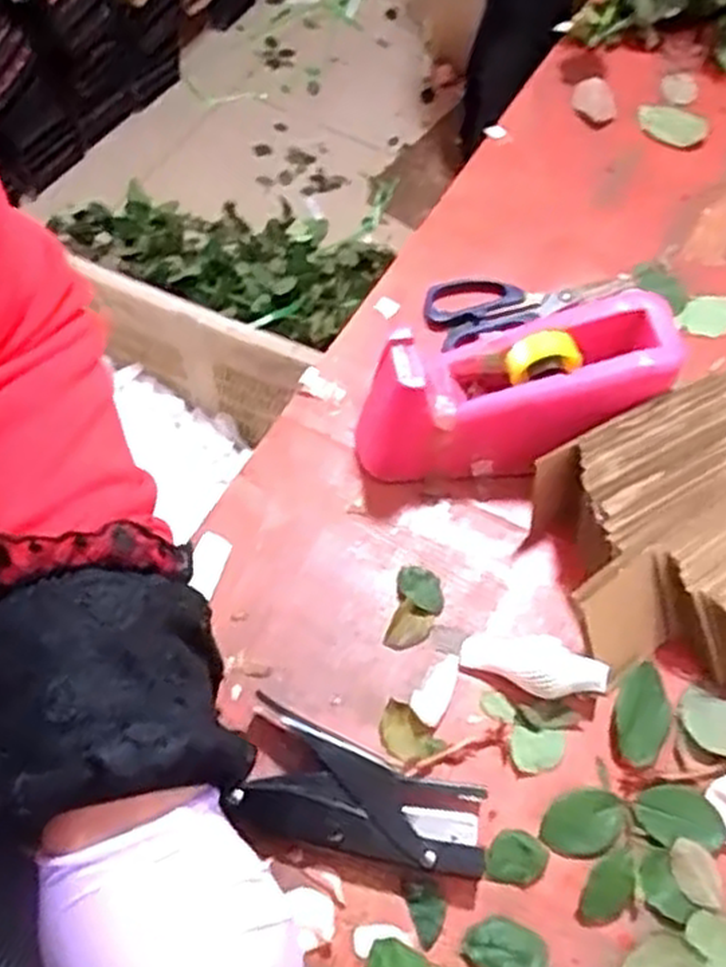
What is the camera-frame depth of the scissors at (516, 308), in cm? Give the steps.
Edges: (443, 337), (628, 275)
Physical size parallel to the image plane ≈ 15.5 cm
Apparent size = sqrt((628 - 443)^2 + (337 - 275)^2) = 195 px
Focal length ≈ 880 px
Distance from the camera = focal length * physical size / apparent size = 880 * 15.5 / 195 = 69.9 cm
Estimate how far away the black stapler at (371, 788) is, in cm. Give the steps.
Edges: (227, 799), (484, 873)
Physical size parallel to the image plane ≈ 15.0 cm
Apparent size = sqrt((484 - 227)^2 + (873 - 799)^2) = 267 px
Distance from the camera = focal length * physical size / apparent size = 880 * 15.0 / 267 = 49.4 cm
